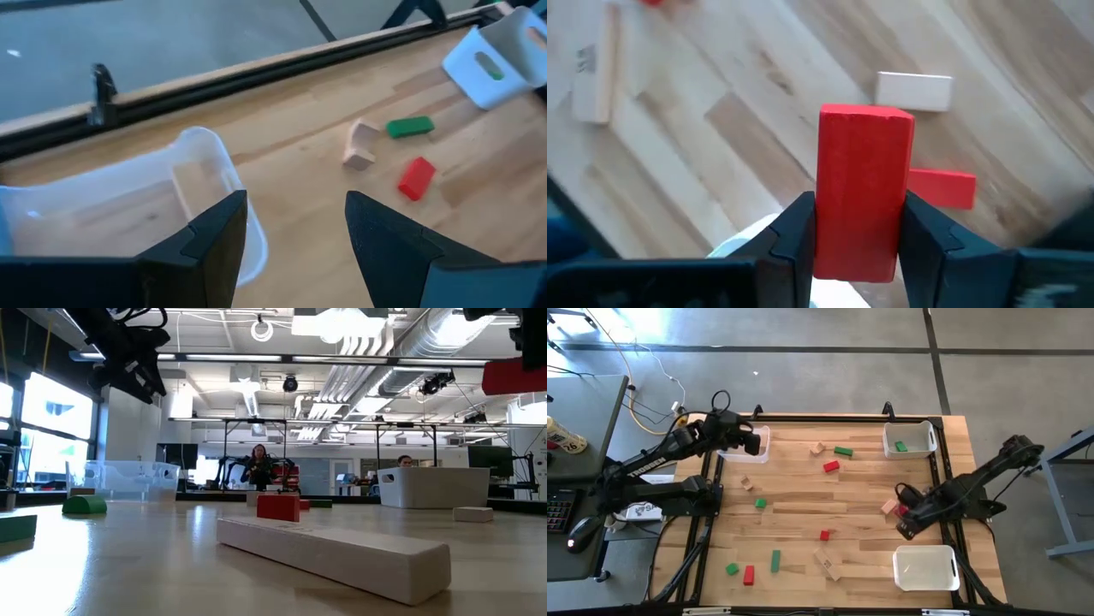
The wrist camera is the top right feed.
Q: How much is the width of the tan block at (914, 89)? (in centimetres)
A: Approximately 3.1 centimetres.
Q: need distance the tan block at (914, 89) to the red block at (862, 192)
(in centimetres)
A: Best guess: 17.9 centimetres.
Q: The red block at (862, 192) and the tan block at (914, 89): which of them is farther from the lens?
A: It would be the tan block.
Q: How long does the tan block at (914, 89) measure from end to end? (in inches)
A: I'd say 2.5 inches.
